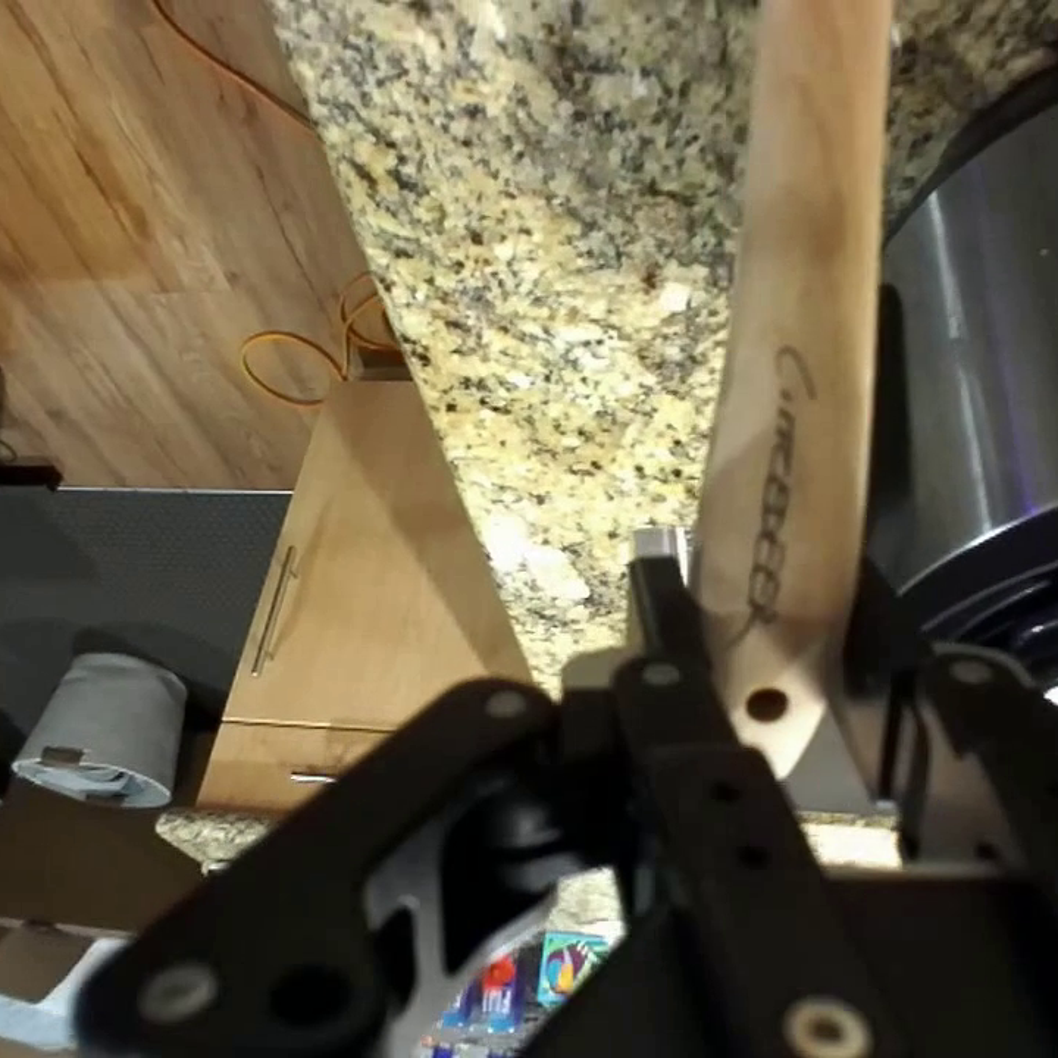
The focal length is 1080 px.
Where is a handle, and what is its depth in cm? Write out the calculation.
Pixel: (786, 465)
Endpoints: (722, 373), (871, 392)
Size in pixels = √((871 - 722)² + (392 - 373)²) = 150 px
Physical size ≈ 2.0 cm
Depth = focal length × physical size / size in pixels = 1080 × 2.0 / 150 = 14.4 cm
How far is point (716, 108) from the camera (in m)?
0.381
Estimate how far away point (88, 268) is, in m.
1.793
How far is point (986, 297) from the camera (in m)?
0.306
